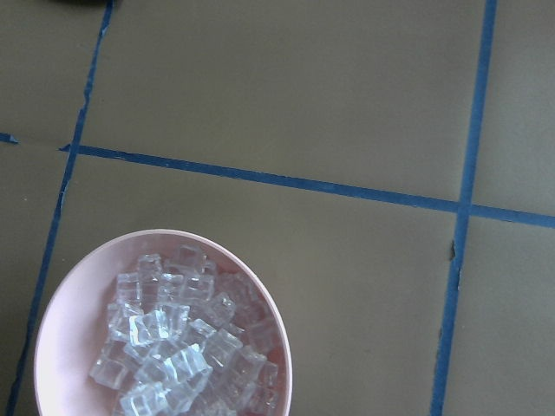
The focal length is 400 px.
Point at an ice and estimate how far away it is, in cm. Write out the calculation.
Position in the image: (222, 346)
Edge pixels: (208, 362), (232, 335)
Size in pixels = √((232 − 208)² + (362 − 335)²) = 36 px
Physical size ≈ 2.9 cm
Distance = focal length × physical size / size in pixels = 400 × 2.9 / 36 = 32.2 cm
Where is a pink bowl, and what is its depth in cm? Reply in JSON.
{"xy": [72, 333], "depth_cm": 33.8}
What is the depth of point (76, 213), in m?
0.432
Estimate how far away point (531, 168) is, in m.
0.351
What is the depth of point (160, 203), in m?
0.415
